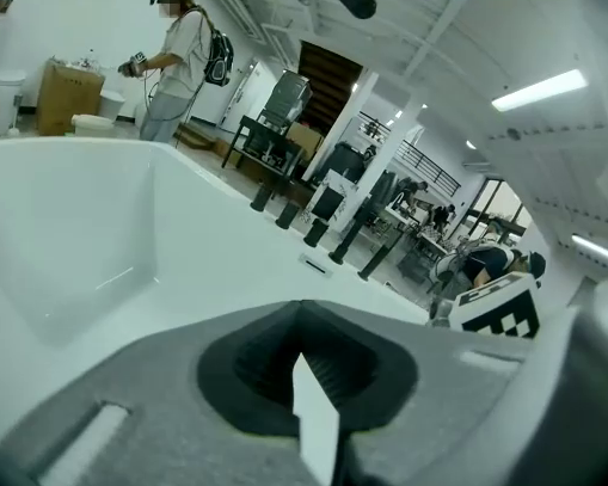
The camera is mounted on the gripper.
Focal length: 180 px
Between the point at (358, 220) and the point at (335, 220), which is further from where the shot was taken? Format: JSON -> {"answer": "point at (335, 220)"}
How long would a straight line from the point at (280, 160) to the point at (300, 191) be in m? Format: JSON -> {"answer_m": 0.81}
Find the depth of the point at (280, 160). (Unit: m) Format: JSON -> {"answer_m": 3.16}
